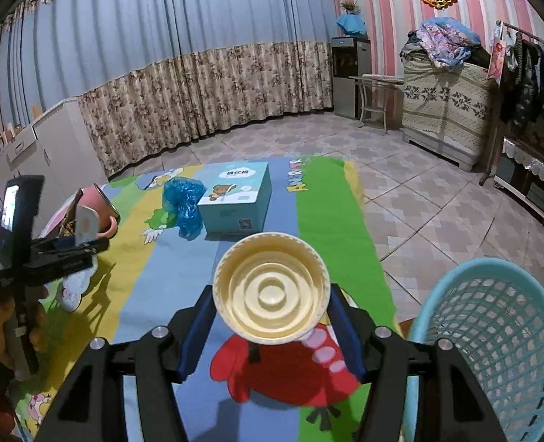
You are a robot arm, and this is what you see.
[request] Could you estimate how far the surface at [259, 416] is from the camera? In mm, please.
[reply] 117 mm.
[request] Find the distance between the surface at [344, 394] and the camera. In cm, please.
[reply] 12.4 cm.
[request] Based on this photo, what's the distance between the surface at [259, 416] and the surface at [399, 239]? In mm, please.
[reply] 944 mm.
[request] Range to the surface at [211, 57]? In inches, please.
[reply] 70.5 in.
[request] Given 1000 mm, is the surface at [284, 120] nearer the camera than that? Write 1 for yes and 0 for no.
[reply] 0
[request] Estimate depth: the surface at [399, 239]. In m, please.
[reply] 0.875 m.
